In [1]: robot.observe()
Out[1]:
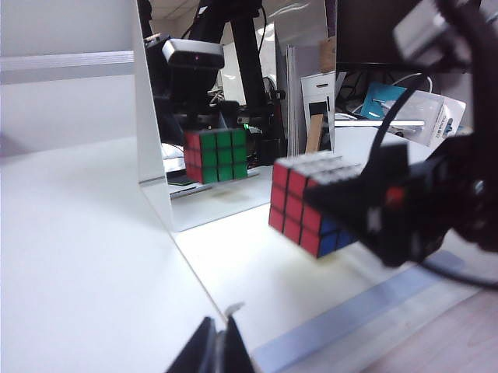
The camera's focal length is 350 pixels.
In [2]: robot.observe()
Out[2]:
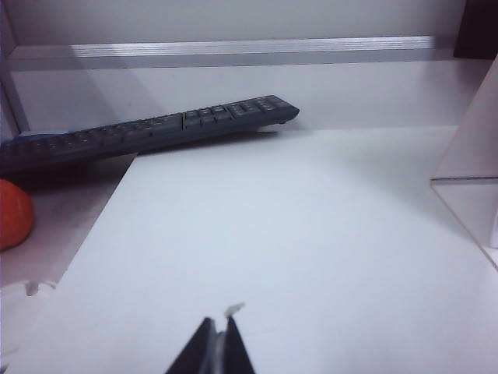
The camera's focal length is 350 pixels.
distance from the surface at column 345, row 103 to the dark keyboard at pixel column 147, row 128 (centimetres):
32.1
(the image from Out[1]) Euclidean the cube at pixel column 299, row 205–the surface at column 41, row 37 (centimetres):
49.6
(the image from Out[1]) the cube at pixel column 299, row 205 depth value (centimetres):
25.7
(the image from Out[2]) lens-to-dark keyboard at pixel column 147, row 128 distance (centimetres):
45.1
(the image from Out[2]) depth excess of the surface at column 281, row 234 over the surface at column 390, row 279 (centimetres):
4.6
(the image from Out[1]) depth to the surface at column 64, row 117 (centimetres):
55.4
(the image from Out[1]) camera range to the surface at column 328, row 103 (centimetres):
36.4
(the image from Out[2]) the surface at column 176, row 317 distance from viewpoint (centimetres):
22.6
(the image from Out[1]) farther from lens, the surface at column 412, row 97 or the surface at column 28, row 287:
surface at column 412, row 97
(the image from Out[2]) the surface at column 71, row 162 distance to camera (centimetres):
41.5
